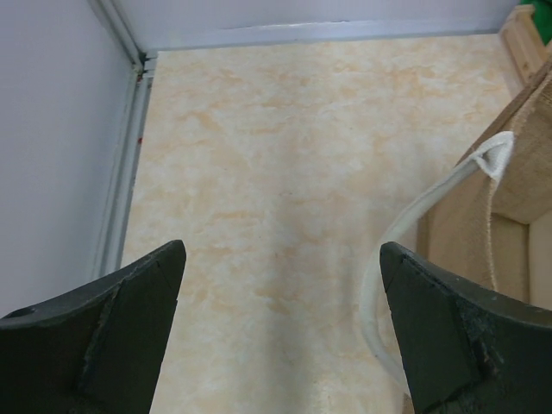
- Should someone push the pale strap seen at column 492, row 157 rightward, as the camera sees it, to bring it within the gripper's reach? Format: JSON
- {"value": "no"}
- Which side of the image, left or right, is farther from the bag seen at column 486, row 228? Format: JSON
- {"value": "left"}
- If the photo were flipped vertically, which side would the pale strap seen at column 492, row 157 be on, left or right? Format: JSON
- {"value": "right"}
